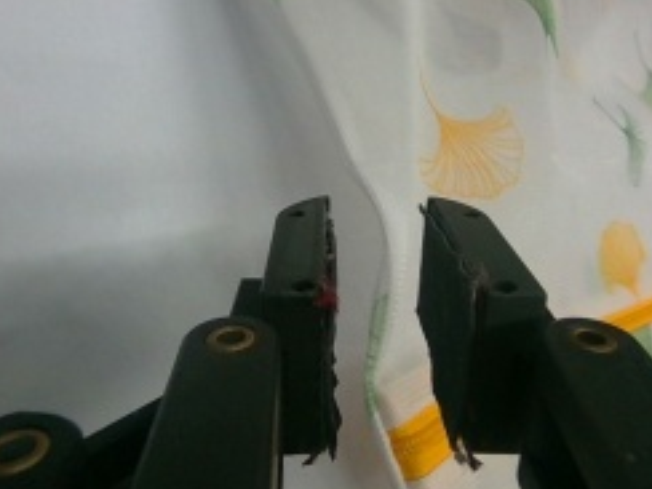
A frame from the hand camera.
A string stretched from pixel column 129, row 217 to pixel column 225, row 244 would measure 0.026 meters.
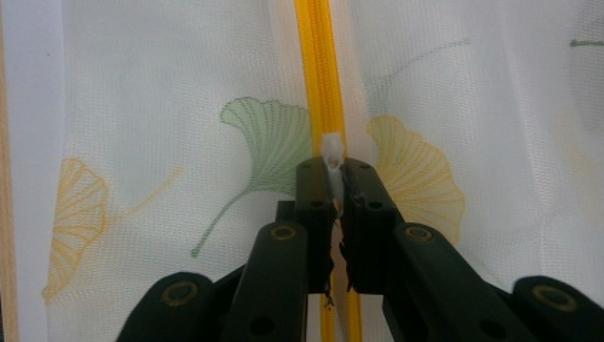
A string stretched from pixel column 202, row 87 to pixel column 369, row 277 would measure 0.099 meters.
